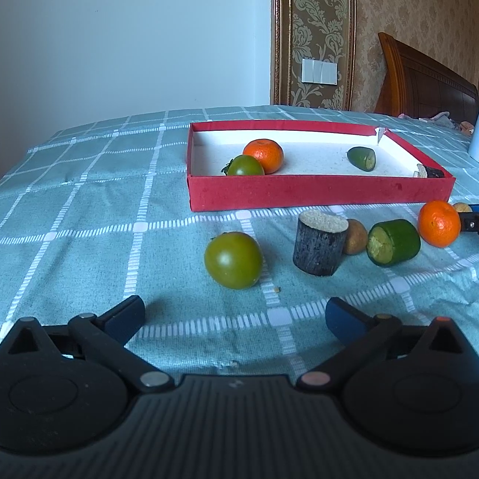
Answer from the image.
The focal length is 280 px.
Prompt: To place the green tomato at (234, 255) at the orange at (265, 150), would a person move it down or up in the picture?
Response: up

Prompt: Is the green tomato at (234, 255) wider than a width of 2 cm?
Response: Yes.

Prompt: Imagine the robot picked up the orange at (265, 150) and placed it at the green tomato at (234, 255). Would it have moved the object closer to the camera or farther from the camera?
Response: closer

